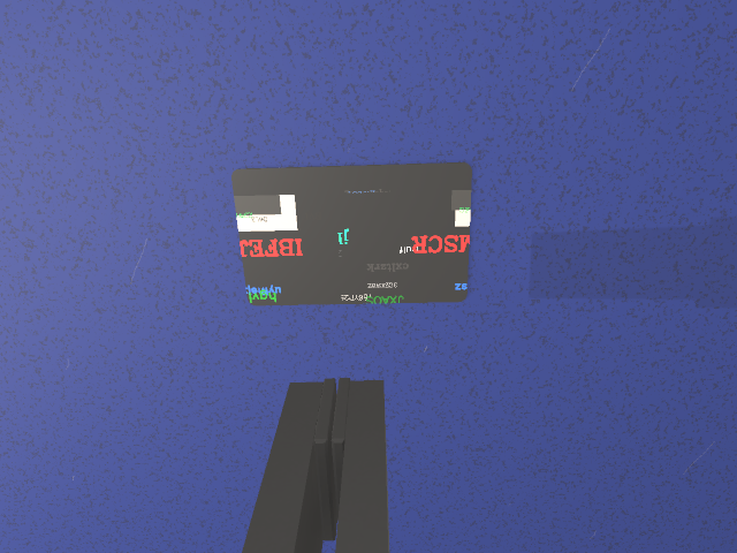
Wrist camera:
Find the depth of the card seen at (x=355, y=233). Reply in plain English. The range from the camera to the card seen at (x=355, y=233) is 7.8 inches.
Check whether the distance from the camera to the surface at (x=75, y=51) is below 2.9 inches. No
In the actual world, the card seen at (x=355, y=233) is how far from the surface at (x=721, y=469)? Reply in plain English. The card seen at (x=355, y=233) and the surface at (x=721, y=469) are 7.6 inches apart.
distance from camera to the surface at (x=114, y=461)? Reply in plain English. As far as I can tell, the surface at (x=114, y=461) is 9.6 inches from the camera.
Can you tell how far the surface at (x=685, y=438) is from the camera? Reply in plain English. The depth at the surface at (x=685, y=438) is 9.0 inches.
